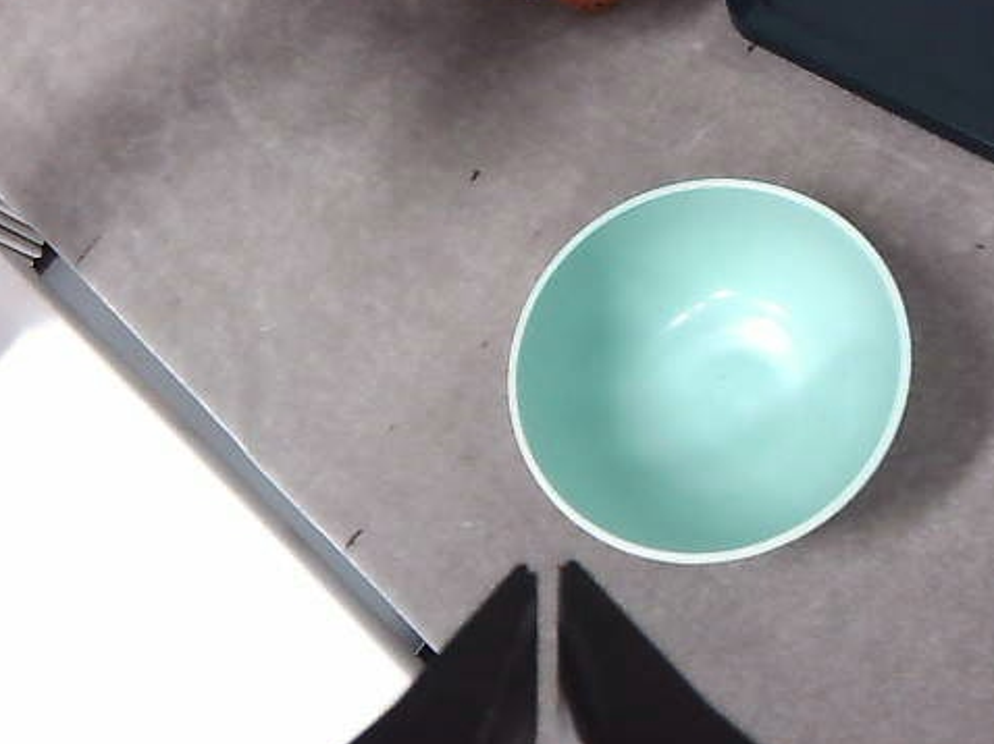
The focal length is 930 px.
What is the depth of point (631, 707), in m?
0.09
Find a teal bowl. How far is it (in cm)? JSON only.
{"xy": [708, 366], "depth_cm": 33.4}
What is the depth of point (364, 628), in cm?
35.4
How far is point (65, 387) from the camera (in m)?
0.45
